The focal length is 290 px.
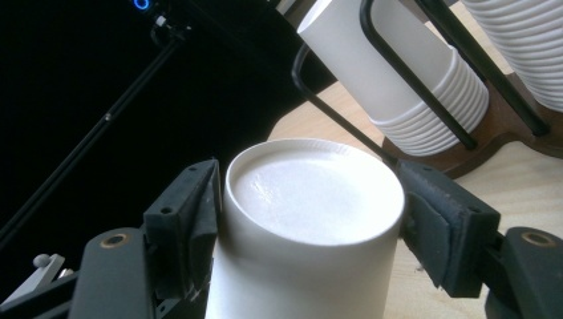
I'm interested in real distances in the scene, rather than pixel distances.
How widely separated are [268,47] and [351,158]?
145.8 centimetres

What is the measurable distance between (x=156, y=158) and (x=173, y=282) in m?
1.353

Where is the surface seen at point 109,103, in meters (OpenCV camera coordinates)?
(-0.746, -0.246, 1.248)

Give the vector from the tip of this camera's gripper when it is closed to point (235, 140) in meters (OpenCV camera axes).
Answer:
(-0.243, -0.107, 1.385)

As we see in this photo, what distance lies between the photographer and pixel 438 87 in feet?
0.609

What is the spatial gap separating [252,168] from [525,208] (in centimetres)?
16.0

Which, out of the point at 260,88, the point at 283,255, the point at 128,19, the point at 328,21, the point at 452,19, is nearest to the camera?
the point at 283,255

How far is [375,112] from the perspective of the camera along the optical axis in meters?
0.212

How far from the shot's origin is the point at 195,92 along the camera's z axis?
56.56 inches

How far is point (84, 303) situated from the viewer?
4.7 cm

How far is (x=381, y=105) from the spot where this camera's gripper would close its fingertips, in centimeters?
11.7

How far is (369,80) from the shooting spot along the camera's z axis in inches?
7.50

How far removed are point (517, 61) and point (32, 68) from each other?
4.891 feet

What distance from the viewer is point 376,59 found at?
18.0 centimetres

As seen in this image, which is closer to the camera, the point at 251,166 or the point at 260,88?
the point at 251,166

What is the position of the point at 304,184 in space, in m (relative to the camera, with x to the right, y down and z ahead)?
(0.007, 0.008, 0.090)

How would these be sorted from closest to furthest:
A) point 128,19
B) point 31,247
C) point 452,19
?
point 452,19 → point 31,247 → point 128,19

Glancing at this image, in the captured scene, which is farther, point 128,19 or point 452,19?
point 128,19

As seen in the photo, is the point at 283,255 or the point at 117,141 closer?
the point at 283,255

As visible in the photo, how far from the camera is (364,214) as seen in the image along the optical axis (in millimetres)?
80

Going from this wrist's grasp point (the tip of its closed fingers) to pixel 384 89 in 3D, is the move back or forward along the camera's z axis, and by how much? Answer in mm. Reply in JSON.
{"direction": "forward", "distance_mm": 79}

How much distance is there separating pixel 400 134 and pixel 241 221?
0.578 ft

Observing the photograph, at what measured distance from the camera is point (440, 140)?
20.4 centimetres

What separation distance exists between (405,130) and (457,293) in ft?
0.507

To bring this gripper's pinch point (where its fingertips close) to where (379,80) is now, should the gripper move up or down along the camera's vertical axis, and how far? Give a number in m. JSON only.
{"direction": "up", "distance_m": 0.058}

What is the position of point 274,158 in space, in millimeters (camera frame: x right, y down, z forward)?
(-2, 0, 101)

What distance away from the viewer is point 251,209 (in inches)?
3.09
